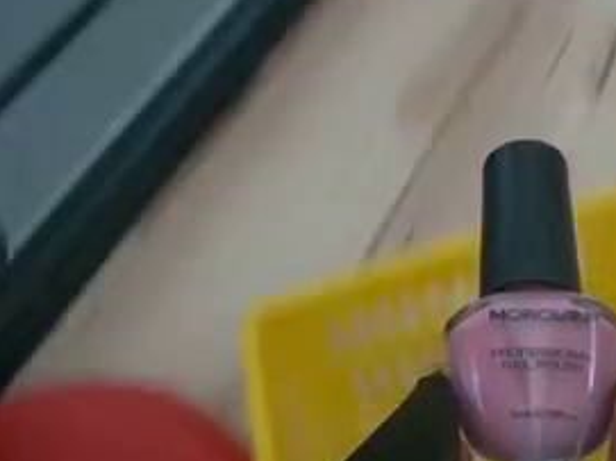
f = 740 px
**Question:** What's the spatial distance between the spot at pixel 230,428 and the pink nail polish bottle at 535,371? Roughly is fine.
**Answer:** 170 mm

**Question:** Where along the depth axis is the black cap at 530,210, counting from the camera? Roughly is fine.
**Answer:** 115 mm

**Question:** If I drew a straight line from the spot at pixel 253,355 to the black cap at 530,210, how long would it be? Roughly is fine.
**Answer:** 96 mm

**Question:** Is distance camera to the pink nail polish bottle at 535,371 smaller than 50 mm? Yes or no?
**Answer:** no

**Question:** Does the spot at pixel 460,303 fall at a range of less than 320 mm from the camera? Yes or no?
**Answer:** yes

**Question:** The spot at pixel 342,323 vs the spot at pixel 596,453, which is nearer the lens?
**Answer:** the spot at pixel 596,453

